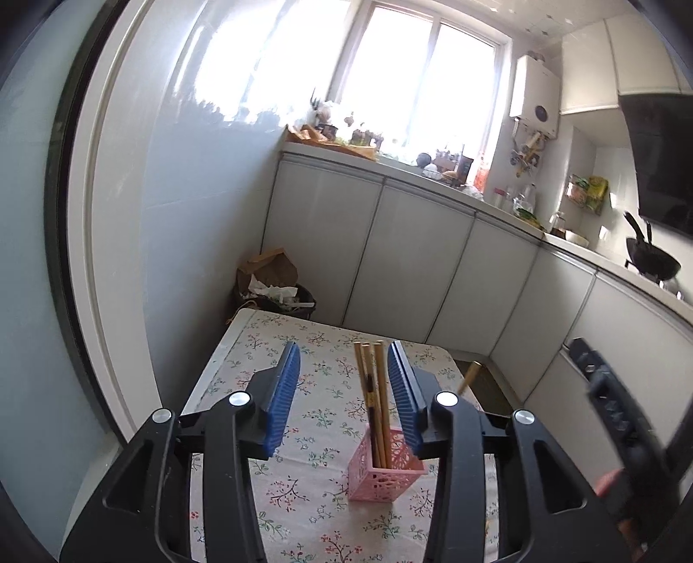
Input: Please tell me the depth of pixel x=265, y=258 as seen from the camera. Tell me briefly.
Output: 83.2 centimeters from the camera.
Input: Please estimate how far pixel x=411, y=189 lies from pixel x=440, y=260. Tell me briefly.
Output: Around 31.1 centimeters.
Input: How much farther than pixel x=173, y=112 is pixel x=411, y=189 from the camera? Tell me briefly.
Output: Estimated 67.2 centimeters.
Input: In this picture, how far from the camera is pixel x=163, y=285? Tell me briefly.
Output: 38.7 centimeters, roughly.
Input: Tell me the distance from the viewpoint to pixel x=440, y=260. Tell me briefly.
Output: About 103.3 centimeters.
